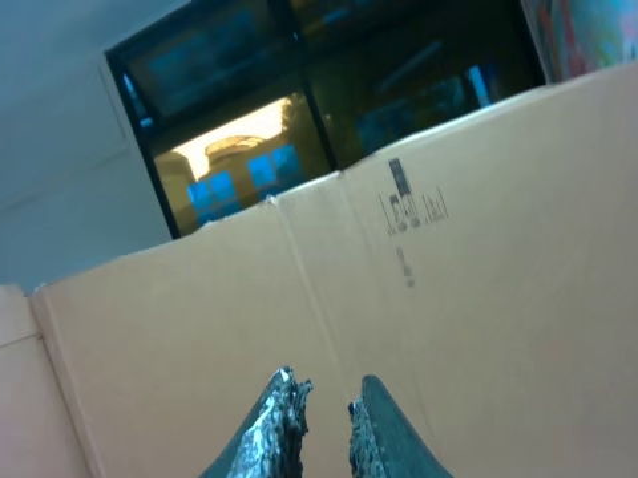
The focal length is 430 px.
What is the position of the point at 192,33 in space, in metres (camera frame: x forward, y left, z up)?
(2.699, 0.787, 1.280)

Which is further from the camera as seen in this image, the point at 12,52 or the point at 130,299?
the point at 12,52

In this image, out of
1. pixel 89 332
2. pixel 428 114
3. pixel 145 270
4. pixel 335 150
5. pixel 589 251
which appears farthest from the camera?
pixel 335 150

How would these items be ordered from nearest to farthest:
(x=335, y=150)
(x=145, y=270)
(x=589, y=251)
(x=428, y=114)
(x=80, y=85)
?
(x=589, y=251) → (x=145, y=270) → (x=428, y=114) → (x=335, y=150) → (x=80, y=85)

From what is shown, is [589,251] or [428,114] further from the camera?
[428,114]

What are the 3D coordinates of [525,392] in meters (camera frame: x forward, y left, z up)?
(0.730, -0.359, -0.266)

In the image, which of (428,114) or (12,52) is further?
(12,52)

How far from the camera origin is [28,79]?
9.541 ft

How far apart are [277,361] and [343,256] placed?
0.859ft

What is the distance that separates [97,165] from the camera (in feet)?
9.796

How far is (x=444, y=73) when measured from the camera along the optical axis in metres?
2.318

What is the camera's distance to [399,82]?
240.3cm

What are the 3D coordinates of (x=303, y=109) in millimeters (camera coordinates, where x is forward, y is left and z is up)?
(2598, 88, 780)

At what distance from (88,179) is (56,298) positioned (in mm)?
2264

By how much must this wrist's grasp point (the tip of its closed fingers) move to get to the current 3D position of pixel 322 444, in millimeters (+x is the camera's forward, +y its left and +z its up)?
(773, -4, -379)

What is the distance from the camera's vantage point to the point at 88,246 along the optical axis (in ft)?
10.222

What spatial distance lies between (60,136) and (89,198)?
47.1cm

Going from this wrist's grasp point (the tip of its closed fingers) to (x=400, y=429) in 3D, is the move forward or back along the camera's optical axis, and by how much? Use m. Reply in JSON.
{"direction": "back", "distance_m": 0.028}

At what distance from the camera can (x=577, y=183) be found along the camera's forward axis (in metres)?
0.653

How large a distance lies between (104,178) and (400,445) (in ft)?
10.847

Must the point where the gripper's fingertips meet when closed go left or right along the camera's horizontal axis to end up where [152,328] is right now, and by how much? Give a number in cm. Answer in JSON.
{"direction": "left", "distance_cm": 36.9}

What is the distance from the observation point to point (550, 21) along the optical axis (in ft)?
5.533

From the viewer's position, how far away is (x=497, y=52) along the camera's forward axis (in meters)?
2.213

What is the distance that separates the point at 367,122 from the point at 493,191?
189.9cm

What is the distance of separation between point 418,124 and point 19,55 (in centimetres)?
250.5

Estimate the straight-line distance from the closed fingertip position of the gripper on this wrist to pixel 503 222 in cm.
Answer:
67.6

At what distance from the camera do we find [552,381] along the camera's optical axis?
0.713 meters
